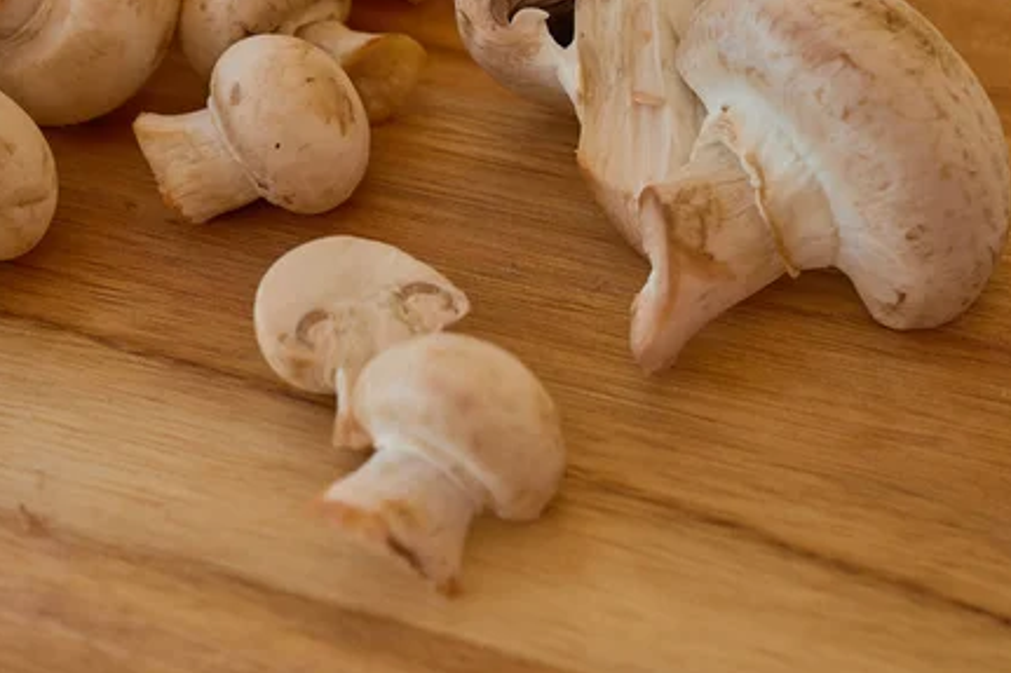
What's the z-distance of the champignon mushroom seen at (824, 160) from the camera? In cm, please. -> 32.0 cm
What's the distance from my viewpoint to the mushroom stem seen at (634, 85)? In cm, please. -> 35.1 cm
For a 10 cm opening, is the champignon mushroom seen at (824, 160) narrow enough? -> yes
